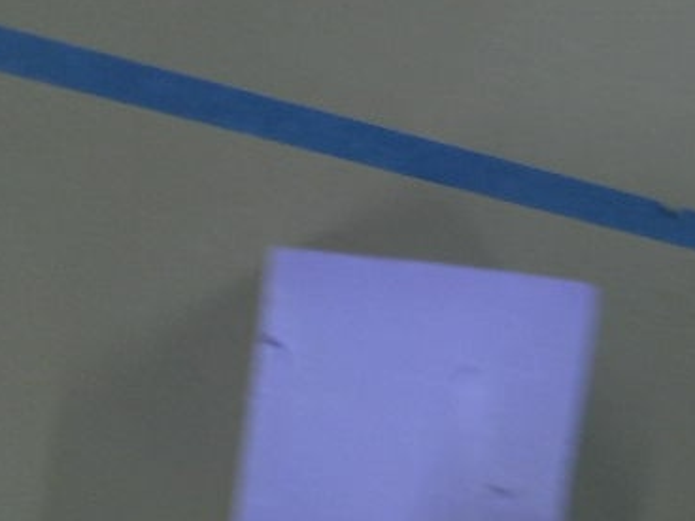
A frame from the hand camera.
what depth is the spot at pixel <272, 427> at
Roughly 155mm.
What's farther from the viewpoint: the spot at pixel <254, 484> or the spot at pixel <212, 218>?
The spot at pixel <212, 218>.
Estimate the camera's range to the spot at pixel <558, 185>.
Roughly 217mm.
